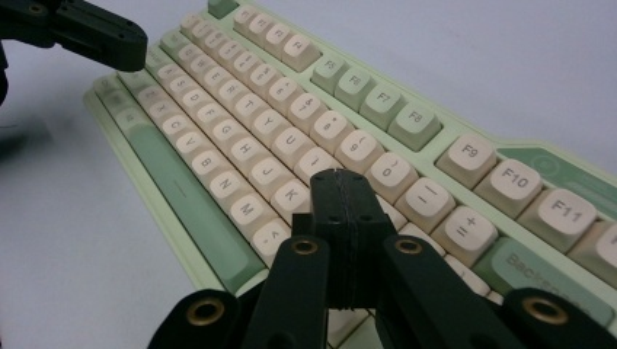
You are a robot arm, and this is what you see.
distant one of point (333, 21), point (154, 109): point (333, 21)
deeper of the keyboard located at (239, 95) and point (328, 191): keyboard located at (239, 95)
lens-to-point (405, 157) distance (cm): 14
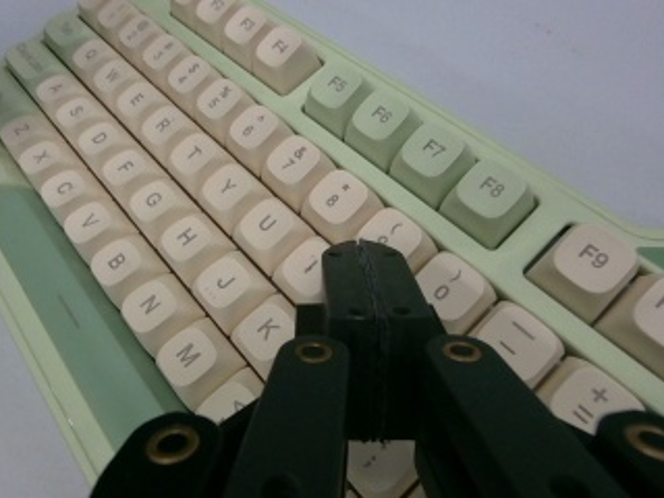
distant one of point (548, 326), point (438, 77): point (438, 77)
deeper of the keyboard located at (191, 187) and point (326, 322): keyboard located at (191, 187)
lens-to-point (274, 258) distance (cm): 12
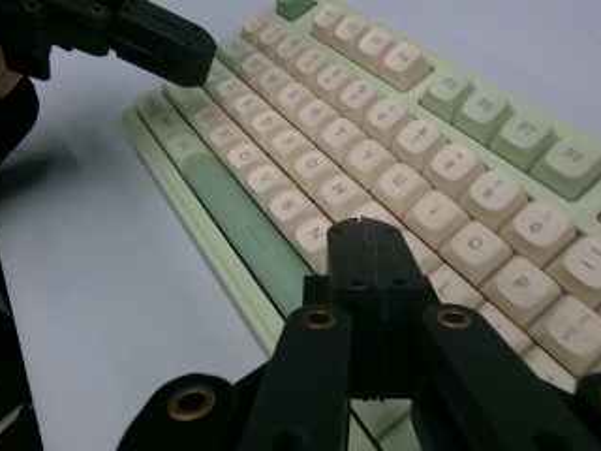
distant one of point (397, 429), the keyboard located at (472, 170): keyboard located at (472, 170)
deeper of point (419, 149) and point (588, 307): point (419, 149)
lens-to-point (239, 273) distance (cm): 16
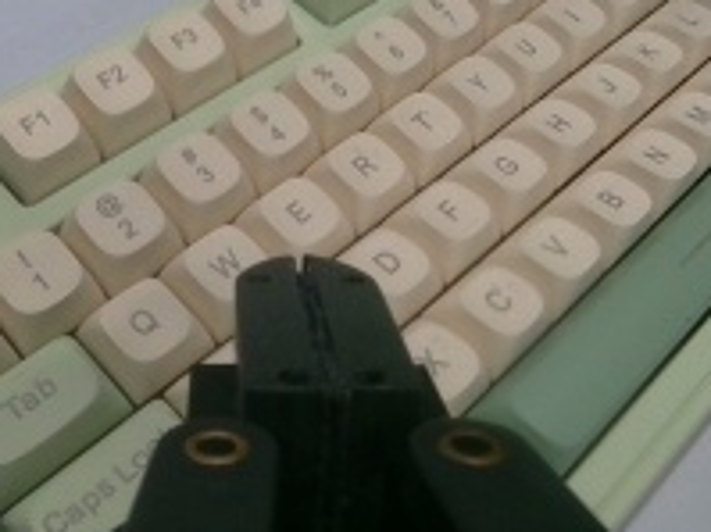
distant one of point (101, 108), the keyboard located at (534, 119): keyboard located at (534, 119)
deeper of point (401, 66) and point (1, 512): point (401, 66)
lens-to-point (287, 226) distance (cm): 15
